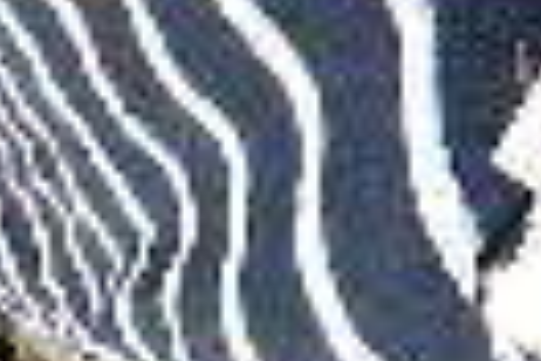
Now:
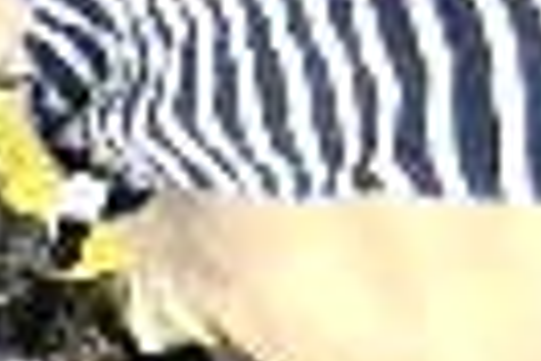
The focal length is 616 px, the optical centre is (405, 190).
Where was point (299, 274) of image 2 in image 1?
out of view
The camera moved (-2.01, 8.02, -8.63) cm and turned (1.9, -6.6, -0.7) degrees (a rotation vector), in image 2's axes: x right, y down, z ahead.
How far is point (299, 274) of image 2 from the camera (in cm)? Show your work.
Match in image 1: out of view, so can't triangulate
Depth ≈ 43.1 cm
